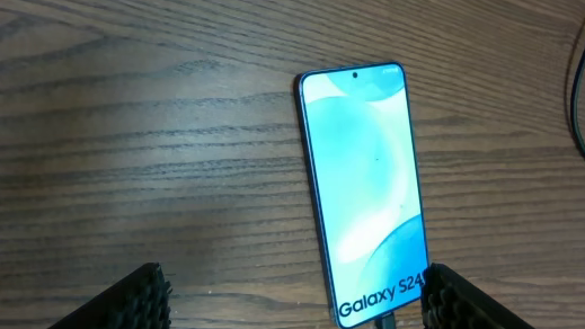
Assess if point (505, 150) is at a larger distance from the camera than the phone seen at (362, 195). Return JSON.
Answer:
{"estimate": true}
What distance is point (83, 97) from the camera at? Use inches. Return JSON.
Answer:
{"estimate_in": 6.7}
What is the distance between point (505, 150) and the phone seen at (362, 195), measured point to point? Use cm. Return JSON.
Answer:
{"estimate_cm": 14.4}
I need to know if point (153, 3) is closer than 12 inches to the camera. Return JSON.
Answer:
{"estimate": true}
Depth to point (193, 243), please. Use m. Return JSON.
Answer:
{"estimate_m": 0.196}
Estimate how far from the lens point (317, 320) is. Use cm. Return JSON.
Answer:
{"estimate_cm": 23.0}
